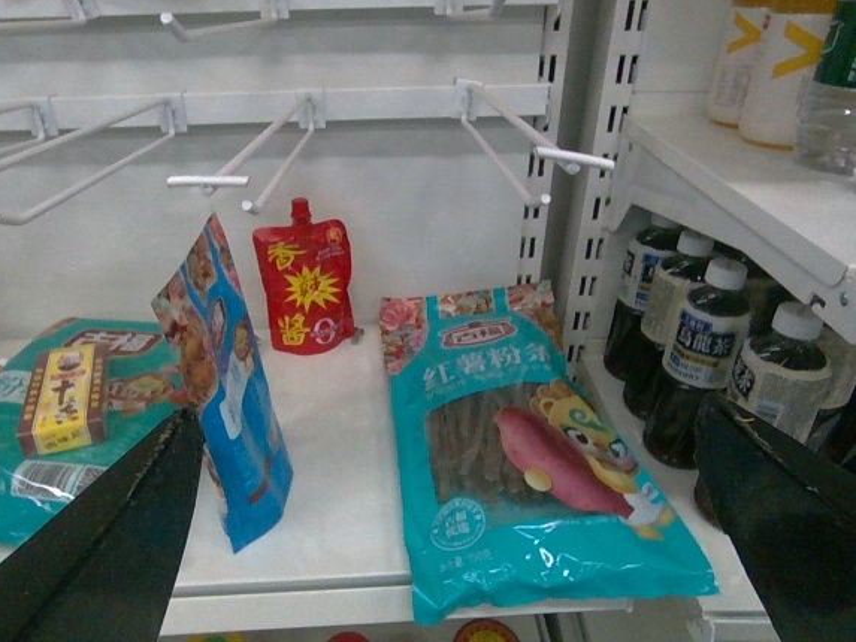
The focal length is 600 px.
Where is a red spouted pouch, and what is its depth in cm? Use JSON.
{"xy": [305, 275], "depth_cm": 63.6}
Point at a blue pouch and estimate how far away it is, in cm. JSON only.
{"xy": [232, 374], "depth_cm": 42.7}
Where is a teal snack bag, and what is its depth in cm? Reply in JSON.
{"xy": [526, 448], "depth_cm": 47.0}
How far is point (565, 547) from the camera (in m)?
0.404
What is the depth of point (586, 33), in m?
0.598
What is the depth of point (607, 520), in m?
0.420
